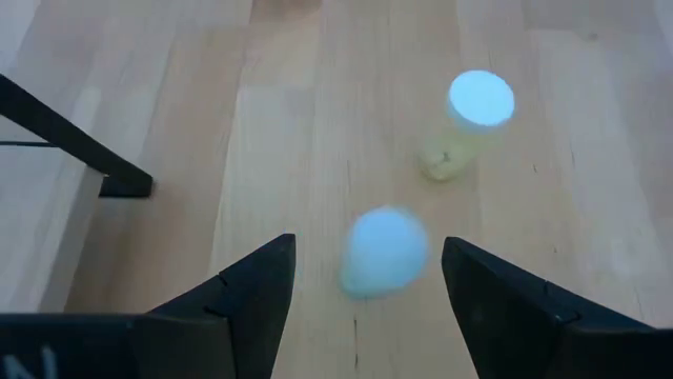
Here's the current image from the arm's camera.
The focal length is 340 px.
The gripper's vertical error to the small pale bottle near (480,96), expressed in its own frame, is 4.5 centimetres up.
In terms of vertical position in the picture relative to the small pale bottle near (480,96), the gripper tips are further down.
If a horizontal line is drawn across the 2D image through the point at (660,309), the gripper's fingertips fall above it.
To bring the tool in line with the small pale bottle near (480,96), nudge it right.
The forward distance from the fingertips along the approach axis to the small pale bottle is 4.3 centimetres.
